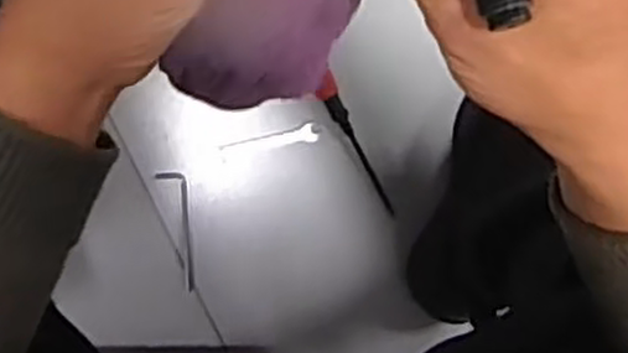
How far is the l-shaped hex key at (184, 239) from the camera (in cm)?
92.1
